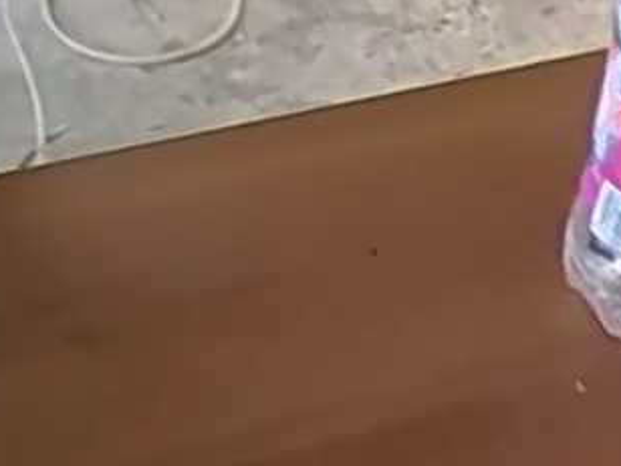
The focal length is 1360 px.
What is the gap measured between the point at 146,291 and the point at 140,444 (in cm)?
6.1

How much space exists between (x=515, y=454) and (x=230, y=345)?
0.314ft

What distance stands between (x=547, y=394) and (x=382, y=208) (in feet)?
0.310

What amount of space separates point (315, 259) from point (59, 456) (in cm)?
11.3

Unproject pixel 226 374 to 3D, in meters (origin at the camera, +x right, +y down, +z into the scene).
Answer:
(-0.026, 0.044, 0.422)

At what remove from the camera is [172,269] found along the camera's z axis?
451 mm

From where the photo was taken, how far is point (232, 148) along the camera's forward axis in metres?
0.492

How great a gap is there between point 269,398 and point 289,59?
1192 mm

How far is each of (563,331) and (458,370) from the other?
0.036 m

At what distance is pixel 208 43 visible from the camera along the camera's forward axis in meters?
1.599

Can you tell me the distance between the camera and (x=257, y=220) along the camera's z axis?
0.470m

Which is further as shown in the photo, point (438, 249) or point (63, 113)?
point (63, 113)

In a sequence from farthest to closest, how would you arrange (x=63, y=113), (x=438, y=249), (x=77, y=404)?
(x=63, y=113), (x=438, y=249), (x=77, y=404)

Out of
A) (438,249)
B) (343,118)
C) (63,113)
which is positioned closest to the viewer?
(438,249)

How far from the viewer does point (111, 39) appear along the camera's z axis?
1.590 metres

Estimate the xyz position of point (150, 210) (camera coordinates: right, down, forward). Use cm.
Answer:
(-5.5, -0.8, 46.9)

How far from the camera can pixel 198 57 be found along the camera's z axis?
5.169ft

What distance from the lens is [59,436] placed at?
1.306 ft

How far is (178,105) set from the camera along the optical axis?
4.961ft

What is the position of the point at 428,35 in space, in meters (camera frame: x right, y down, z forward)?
(0.141, -0.237, 1.629)

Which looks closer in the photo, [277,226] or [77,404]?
[77,404]

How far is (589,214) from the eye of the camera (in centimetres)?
40.7
